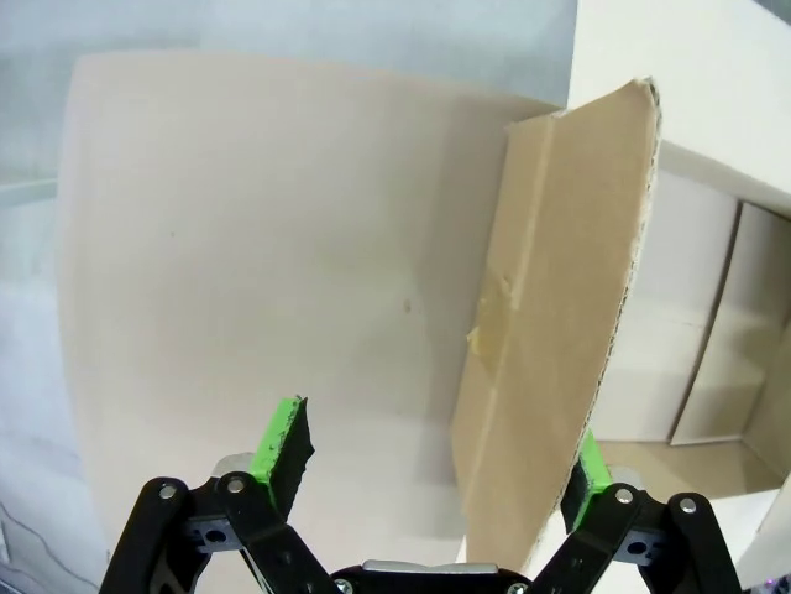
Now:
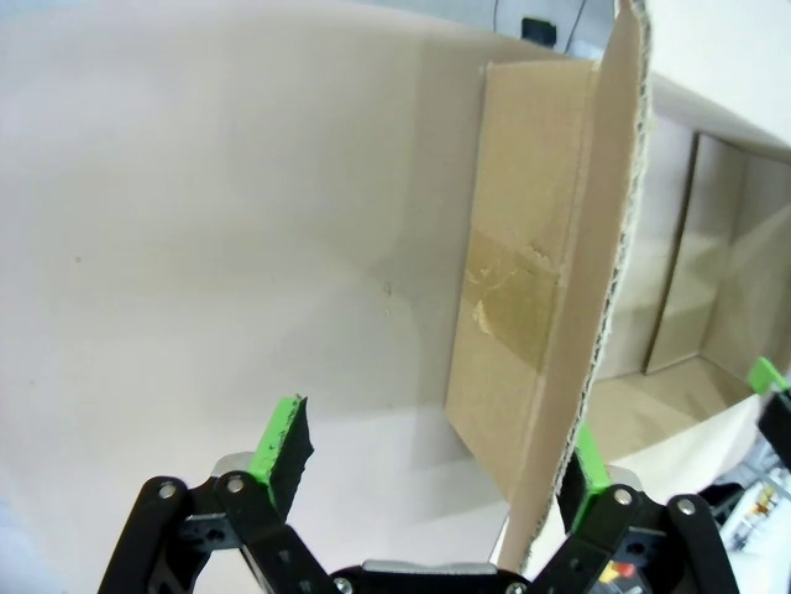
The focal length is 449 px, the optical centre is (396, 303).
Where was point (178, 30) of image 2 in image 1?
[266, 78]
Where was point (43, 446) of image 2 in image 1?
[112, 372]
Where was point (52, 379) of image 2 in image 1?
[133, 320]
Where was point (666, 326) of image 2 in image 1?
[696, 398]
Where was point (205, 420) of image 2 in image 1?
[243, 382]
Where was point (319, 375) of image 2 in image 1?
[340, 367]
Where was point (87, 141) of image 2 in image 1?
[192, 149]
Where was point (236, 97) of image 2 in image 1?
[303, 133]
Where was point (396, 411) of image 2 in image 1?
[404, 418]
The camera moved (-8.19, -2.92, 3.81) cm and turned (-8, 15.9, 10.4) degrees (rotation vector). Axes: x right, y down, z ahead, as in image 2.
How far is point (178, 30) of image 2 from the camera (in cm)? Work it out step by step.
Match in image 1: (266, 78)
Lens distortion: too large to triangulate
Depth by eye: about 18.4 cm
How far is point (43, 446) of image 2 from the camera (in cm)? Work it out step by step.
Match in image 1: (112, 372)
Lens distortion: too large to triangulate
Depth by eye: about 24.0 cm
